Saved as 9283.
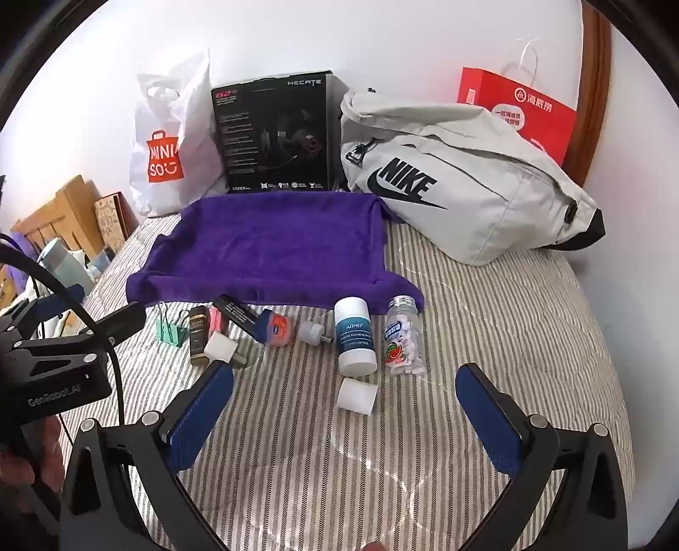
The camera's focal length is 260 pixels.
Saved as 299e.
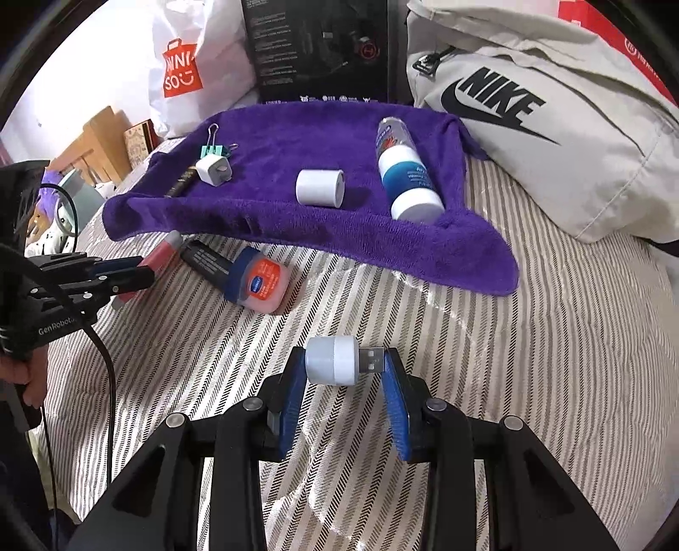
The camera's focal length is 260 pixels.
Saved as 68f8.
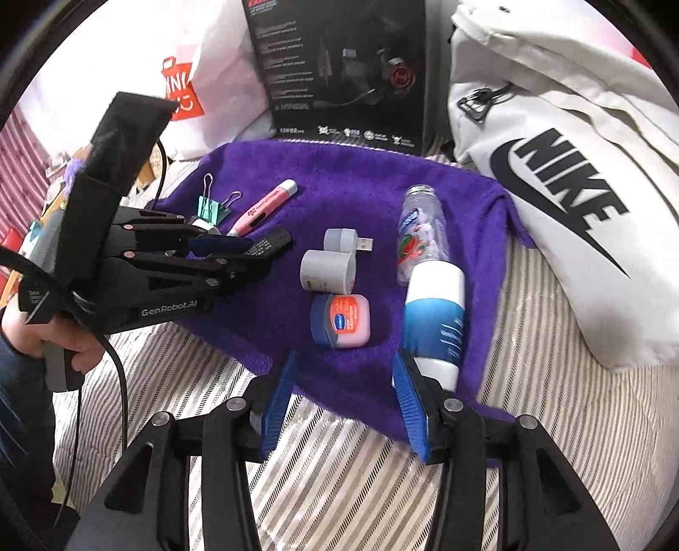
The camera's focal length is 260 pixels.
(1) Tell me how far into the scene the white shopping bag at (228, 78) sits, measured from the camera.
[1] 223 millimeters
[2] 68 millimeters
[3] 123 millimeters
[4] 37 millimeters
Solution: 1
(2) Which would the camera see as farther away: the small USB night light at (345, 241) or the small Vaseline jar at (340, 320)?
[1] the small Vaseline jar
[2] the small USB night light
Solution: 2
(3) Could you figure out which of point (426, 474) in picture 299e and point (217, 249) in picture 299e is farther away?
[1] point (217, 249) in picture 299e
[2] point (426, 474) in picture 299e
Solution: 1
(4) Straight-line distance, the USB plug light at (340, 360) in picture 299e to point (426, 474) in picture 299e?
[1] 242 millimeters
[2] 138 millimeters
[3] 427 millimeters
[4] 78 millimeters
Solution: 4
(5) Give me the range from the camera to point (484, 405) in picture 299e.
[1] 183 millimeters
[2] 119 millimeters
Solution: 2
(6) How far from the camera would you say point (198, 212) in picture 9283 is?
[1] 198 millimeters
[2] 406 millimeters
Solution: 2
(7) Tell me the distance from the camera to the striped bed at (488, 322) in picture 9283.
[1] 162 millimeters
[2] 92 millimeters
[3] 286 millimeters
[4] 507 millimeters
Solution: 3
